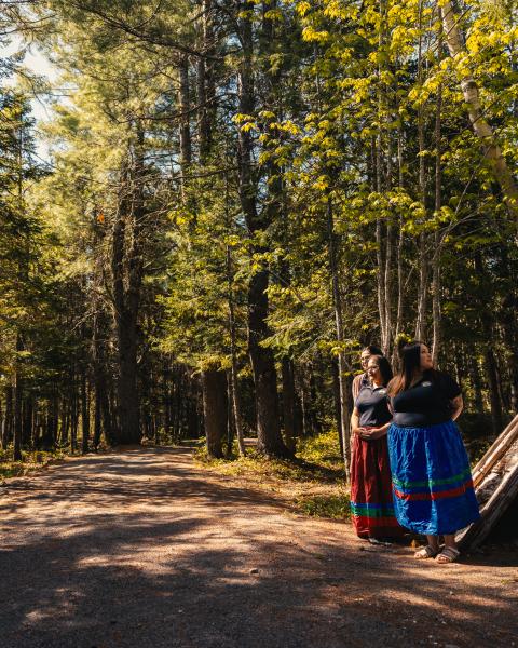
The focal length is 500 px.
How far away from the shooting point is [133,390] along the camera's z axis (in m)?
20.3

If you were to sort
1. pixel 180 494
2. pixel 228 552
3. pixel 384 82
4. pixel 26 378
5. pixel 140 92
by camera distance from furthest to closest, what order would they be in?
pixel 26 378 → pixel 140 92 → pixel 180 494 → pixel 384 82 → pixel 228 552

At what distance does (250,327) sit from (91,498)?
6621 millimetres

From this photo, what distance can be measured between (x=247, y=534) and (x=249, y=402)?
1057 inches

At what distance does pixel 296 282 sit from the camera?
38.2 feet

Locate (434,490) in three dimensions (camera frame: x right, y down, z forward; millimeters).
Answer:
(1666, 1584, 4750)

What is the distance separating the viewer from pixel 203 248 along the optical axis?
1389cm

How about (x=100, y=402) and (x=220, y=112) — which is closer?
(x=220, y=112)

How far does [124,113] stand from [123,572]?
43.5ft

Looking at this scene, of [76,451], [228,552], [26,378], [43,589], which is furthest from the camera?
[76,451]

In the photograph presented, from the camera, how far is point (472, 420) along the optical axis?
620 inches

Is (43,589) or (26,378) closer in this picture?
(43,589)

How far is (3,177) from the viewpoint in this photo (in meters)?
12.6

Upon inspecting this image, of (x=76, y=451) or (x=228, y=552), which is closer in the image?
(x=228, y=552)

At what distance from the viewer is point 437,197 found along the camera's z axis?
633cm

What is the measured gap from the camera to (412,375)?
486cm

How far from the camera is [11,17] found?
1170cm

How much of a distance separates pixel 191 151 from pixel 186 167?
372 centimetres

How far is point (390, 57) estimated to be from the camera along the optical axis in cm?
640

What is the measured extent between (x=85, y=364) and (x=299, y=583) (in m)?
24.3

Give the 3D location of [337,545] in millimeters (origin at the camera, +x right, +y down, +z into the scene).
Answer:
(832, 2358, 5316)

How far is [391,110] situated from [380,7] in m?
1.28

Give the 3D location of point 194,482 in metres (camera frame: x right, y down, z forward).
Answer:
(-1.34, 3.29, 10.40)
